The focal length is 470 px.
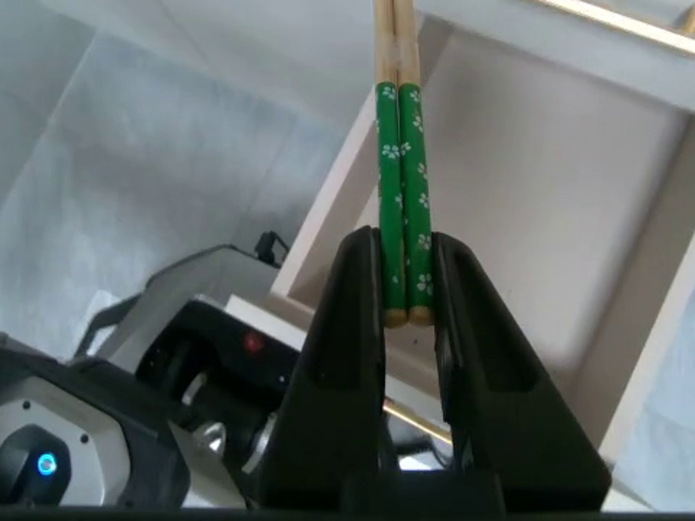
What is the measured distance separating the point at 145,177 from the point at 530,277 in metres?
0.888

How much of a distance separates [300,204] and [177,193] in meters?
0.291

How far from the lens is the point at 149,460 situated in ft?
1.161

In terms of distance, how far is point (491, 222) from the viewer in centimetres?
58.8

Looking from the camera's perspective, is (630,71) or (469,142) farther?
(469,142)

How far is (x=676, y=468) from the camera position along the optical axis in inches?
32.67

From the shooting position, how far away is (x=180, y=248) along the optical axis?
3.480 feet

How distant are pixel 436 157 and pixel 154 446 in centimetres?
45.0

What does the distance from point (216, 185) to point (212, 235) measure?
0.111 metres

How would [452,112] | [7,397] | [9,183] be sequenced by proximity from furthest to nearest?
1. [9,183]
2. [452,112]
3. [7,397]

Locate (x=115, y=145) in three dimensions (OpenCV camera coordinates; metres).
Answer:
(-0.543, -0.270, 1.117)

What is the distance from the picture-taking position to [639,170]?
0.545 m

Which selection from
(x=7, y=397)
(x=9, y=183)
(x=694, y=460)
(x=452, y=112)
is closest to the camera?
(x=7, y=397)

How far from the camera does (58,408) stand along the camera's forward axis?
0.355 meters

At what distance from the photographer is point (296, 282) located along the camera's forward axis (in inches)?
18.99

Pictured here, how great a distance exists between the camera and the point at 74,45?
3.655 feet

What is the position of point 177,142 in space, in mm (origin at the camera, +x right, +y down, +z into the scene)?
(-390, -271, 1091)

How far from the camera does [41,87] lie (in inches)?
43.11

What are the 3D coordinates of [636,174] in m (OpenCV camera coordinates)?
(0.347, -0.104, 0.548)

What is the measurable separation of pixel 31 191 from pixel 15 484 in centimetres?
99.1

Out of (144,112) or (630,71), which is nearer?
(630,71)

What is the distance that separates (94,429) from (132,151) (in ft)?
2.964

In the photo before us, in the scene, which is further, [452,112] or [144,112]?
[144,112]
